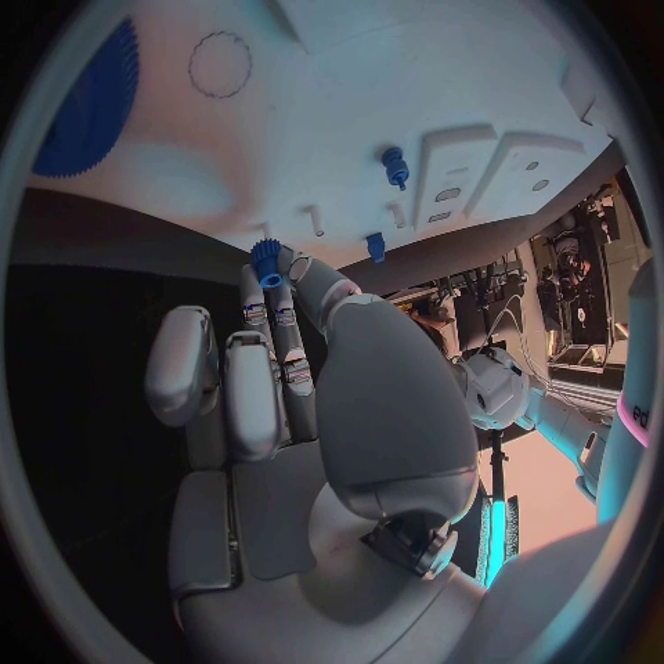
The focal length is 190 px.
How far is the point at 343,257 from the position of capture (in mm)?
245

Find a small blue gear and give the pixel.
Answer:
(266,257)

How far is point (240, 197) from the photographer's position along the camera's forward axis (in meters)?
0.10

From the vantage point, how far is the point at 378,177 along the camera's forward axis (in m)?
0.11

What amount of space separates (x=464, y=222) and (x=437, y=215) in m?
0.07

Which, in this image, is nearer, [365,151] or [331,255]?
[365,151]

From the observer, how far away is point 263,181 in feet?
0.31

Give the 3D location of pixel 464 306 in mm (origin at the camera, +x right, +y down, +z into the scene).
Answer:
(1030, -158, 1183)

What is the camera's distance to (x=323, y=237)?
7.03 inches

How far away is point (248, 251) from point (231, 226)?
0.138 ft

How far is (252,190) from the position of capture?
9.8 centimetres

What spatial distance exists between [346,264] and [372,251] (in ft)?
0.25

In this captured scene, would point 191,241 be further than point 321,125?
Yes

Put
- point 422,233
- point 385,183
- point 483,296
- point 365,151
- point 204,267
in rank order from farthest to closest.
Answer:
point 483,296 > point 422,233 > point 204,267 > point 385,183 > point 365,151

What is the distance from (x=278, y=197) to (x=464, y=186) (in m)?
0.15

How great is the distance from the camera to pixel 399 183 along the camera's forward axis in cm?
9.5

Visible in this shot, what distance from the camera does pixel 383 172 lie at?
108 millimetres

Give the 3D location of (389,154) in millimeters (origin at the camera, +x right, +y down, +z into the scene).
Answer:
(38, -88, 91)
